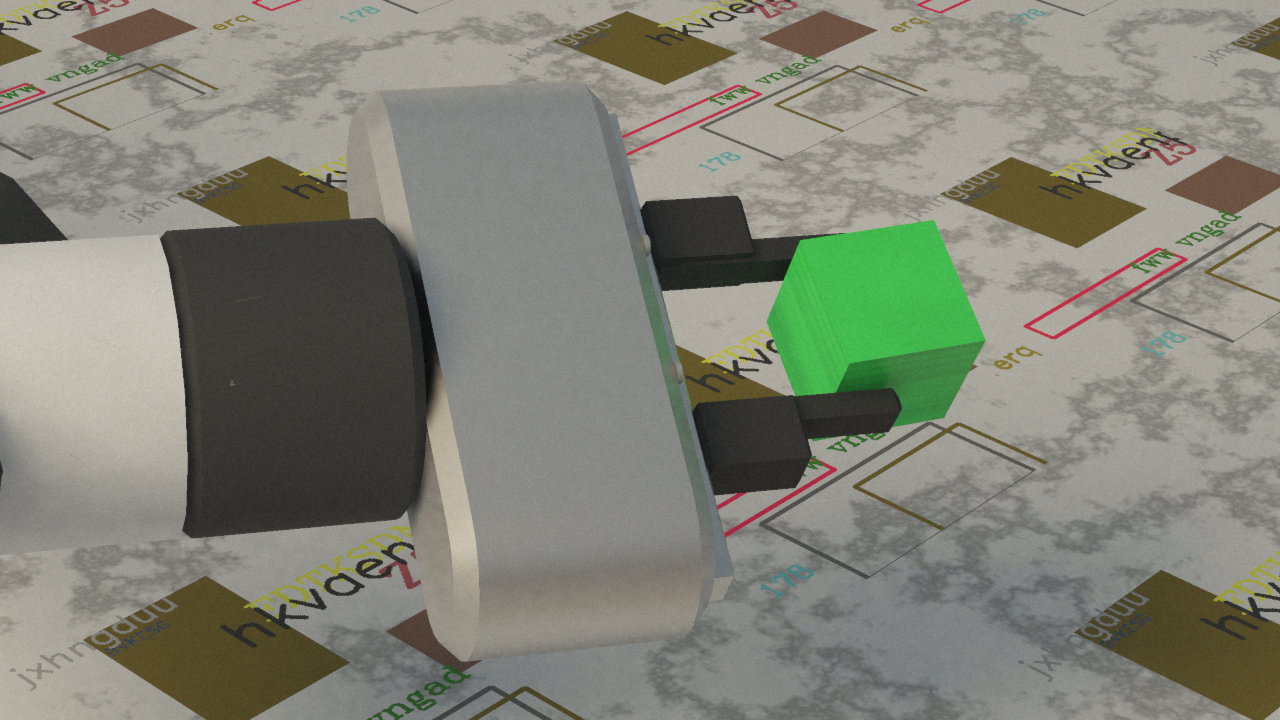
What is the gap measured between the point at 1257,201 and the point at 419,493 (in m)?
0.52

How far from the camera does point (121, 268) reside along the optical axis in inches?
23.61

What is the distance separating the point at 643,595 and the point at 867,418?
78 mm

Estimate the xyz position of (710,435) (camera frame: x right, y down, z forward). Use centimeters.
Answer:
(1.6, 1.7, 63.6)

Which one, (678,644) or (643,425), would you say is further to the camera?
(678,644)

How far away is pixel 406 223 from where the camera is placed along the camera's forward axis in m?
0.63

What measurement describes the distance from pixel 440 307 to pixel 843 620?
236 mm

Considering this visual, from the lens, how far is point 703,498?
61.3 cm

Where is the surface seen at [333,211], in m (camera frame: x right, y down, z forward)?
(-0.110, -0.053, 1.032)

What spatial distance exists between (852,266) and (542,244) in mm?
73

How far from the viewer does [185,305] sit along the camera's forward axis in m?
0.60

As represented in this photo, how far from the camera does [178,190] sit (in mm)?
1044

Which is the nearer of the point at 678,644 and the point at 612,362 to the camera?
the point at 612,362

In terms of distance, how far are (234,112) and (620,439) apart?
1.721 ft

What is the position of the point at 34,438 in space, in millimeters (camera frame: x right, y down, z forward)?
(-123, 16, 585)

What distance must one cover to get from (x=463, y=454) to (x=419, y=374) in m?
0.02

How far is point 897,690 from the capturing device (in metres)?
0.79

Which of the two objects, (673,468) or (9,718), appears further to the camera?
(9,718)

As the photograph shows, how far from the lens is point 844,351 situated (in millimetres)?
643

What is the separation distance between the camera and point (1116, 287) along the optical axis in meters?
1.00

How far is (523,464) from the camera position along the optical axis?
0.60 metres
